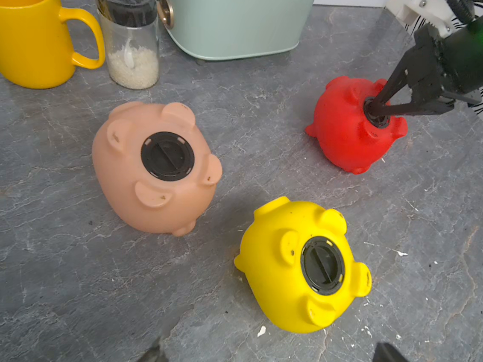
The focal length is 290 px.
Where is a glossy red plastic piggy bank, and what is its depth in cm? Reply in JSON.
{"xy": [356, 139], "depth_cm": 36.5}
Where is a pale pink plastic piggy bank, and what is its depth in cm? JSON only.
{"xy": [157, 166], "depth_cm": 24.1}
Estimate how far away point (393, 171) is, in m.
0.466
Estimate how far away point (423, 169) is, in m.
0.492
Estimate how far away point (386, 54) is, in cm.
64.0
